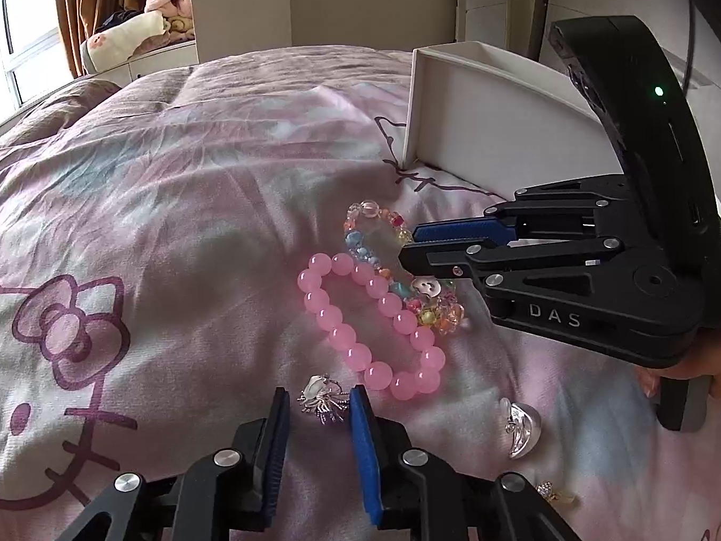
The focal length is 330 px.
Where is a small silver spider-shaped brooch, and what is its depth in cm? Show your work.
Position in the image: (322, 402)
Opposite edges: (316, 416), (338, 382)
Size in pixels = √((338 − 316)² + (416 − 382)²) = 40 px
True size ≈ 1.6 cm
Depth = focal length × true size / size in pixels = 330 × 1.6 / 40 = 13.2 cm
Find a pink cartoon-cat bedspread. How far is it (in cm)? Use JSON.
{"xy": [126, 189], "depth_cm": 18.9}
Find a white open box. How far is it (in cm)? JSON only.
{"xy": [497, 125], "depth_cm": 16.9}
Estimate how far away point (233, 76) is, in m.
0.438
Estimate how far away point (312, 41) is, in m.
1.021
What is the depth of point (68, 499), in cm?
7.8
